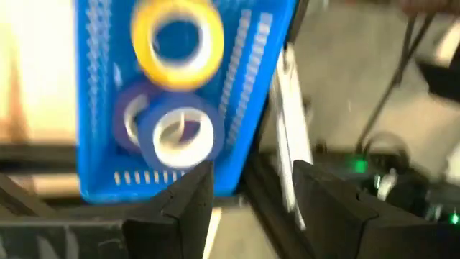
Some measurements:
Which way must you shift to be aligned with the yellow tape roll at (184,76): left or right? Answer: Left
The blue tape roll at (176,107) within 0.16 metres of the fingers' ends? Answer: Yes
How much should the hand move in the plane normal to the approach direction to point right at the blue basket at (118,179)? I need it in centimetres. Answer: Left: 9.6 centimetres, then down: 3.8 centimetres
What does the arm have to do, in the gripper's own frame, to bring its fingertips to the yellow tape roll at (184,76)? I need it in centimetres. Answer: Left: 4.5 centimetres, then up: 3.5 centimetres, then forward: 7.8 centimetres
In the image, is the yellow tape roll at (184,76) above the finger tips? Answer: Yes
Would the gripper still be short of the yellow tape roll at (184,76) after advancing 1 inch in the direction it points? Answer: Yes
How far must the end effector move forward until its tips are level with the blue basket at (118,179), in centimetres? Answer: 5.6 centimetres
